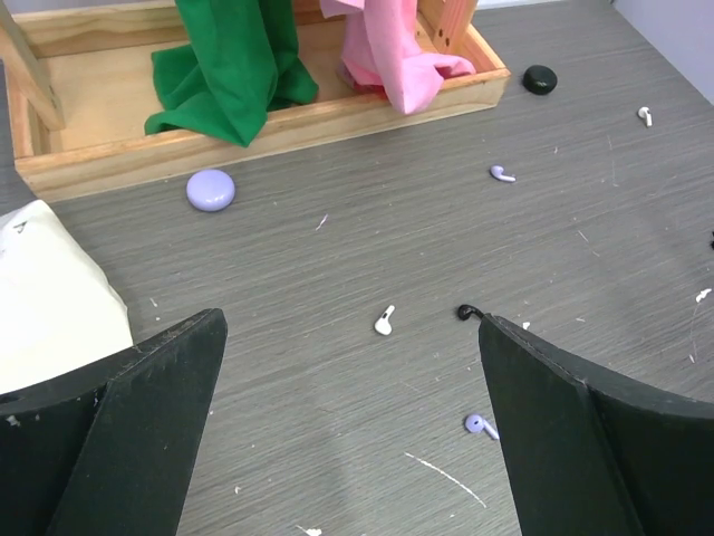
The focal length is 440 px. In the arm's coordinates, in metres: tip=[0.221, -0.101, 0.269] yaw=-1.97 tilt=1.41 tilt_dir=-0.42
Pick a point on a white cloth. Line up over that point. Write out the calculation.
White cloth: at (45, 303)
Spot straight below the gripper: (313, 441)
Error right in the picture ≈ -0.217 m
Error up in the picture ≈ 0.085 m
Picture right, in the arm's axes = (cos(yaw), sin(yaw)) = (cos(-1.97), sin(-1.97)) = (-0.389, -0.921)
Picture up, in the arm's axes = (-sin(yaw), cos(yaw)) = (0.921, -0.389)
Move = error right × picture right + error up × picture up = -0.217 × (-0.389, -0.921) + 0.085 × (0.921, -0.389) = (0.163, 0.167) m
New position = tip + move = (0.221, -0.101) + (0.163, 0.167) = (0.384, 0.066) m
Distance to move = √(0.163² + 0.167²) = 0.233 m
Lined up before the move (within 0.02 m)? 0.233 ≥ 0.02, so no
